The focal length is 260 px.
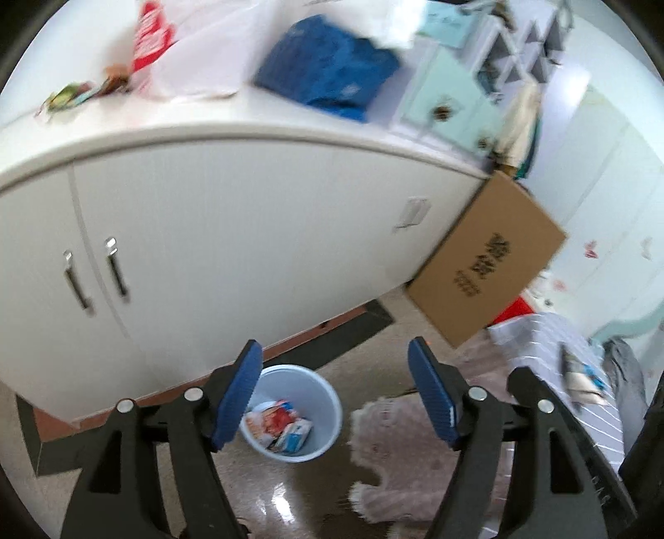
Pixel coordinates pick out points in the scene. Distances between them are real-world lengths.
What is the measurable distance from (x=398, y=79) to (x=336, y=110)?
0.668 ft

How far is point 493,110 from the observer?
27.62 inches

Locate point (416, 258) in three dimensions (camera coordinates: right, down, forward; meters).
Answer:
(0.380, -0.082, 1.134)

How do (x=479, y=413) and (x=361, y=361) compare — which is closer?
(x=479, y=413)

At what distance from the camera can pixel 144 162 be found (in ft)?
0.652

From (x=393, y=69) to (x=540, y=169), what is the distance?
4.496 ft

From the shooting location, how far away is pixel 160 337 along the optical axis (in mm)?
424

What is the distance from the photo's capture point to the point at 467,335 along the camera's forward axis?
3.850 feet

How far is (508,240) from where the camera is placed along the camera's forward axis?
3.005ft

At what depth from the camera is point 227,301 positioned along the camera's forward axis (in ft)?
1.617

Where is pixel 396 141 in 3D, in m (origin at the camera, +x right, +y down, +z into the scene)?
(0.138, -0.300, 0.497)

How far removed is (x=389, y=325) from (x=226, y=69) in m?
1.160

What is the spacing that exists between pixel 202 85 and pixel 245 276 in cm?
35.7

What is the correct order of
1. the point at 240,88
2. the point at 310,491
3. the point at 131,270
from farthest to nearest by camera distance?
1. the point at 310,491
2. the point at 240,88
3. the point at 131,270

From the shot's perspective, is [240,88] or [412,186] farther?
[412,186]

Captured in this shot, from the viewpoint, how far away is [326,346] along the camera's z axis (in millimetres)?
997

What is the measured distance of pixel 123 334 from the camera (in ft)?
1.125

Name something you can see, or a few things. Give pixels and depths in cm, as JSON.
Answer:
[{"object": "blue bag", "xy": [328, 66], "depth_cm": 38.5}, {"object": "white cabinet", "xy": [232, 232], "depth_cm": 37.0}, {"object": "pink blanket", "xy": [406, 456], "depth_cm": 41.5}, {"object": "pale blue waste bin", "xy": [319, 388], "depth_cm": 61.1}, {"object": "blue-and-white carton", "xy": [292, 433], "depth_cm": 65.7}, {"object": "cardboard box", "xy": [485, 261], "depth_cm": 102.2}]
